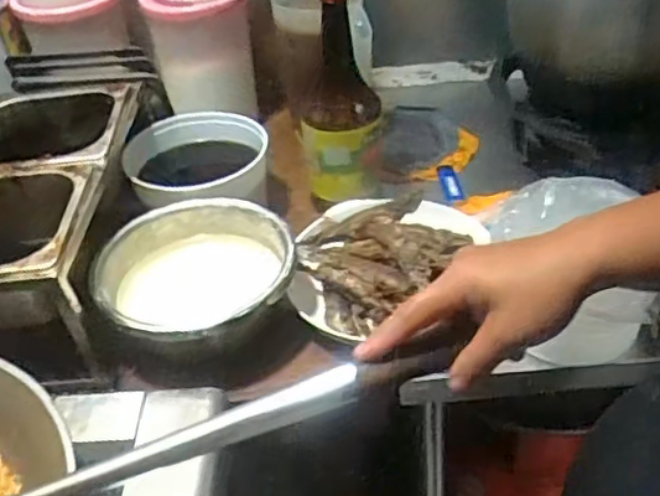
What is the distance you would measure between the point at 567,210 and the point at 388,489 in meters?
0.705

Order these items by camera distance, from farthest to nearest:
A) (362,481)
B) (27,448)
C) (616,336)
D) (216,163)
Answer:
(362,481) → (216,163) → (616,336) → (27,448)

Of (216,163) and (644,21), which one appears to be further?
(216,163)

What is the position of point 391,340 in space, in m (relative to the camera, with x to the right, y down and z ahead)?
(0.036, 0.054, 0.413)

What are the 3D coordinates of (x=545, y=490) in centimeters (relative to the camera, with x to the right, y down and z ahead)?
(31.2, 35.1, 101.0)

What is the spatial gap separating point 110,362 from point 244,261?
0.175 meters

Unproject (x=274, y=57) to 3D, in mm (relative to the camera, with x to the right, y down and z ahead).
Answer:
(-78, -268, 1020)

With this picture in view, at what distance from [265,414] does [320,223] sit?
420 mm

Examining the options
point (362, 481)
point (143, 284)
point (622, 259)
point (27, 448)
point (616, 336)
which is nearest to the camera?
point (622, 259)

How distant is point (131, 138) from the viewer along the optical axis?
3.019 ft

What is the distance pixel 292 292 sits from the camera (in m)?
0.750

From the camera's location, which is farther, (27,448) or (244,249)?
(244,249)

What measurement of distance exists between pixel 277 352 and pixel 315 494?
23.76 inches

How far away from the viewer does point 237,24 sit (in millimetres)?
961

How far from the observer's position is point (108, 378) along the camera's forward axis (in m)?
0.714

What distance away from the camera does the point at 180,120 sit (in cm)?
91.6

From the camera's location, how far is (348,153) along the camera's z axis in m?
0.830

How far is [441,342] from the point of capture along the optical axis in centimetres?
41.3

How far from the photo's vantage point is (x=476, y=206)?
881 millimetres

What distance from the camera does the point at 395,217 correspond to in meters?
0.767

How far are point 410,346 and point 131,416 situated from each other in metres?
0.318

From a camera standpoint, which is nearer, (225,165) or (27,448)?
(27,448)

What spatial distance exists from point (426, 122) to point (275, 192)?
0.269m
